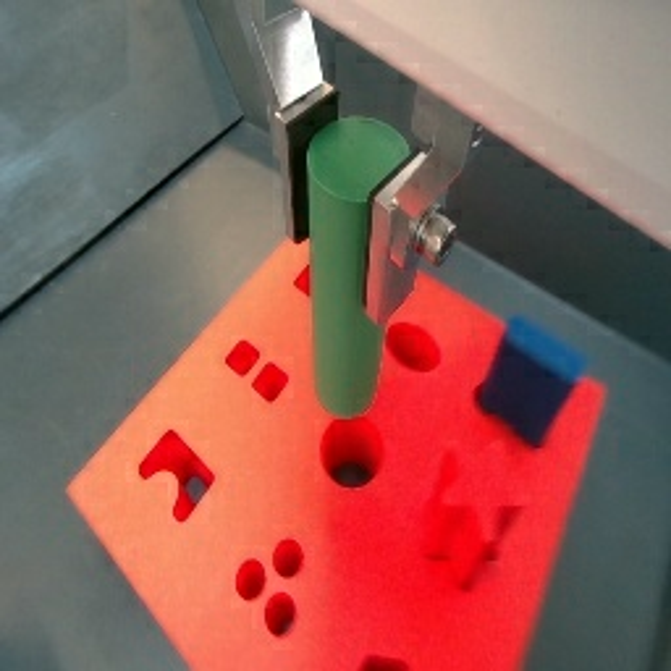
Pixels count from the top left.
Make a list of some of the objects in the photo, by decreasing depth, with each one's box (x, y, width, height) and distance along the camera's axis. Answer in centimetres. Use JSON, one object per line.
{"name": "red board with holes", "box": [68, 244, 535, 427], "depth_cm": 21.7}
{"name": "blue block", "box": [477, 317, 108, 129], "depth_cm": 20.9}

